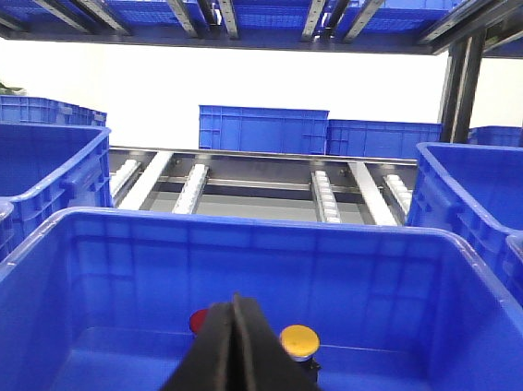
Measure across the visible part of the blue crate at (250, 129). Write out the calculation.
Physical size ≈ 38.2 cm
Edges: (200, 127), (325, 132)
Size in the image = √((325 - 200)² + (132 - 127)²) = 125 px
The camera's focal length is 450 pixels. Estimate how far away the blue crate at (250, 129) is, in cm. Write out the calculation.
Depth = focal length · physical size / size in the image = 450 · 38.2 / 125 = 137.5 cm
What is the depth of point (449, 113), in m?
1.605
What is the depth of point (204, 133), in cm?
139.9
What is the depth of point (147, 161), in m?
1.100
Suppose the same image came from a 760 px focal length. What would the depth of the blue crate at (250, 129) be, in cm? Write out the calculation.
Depth = focal length · physical size / size in the image = 760 · 38.2 / 125 = 232.3 cm
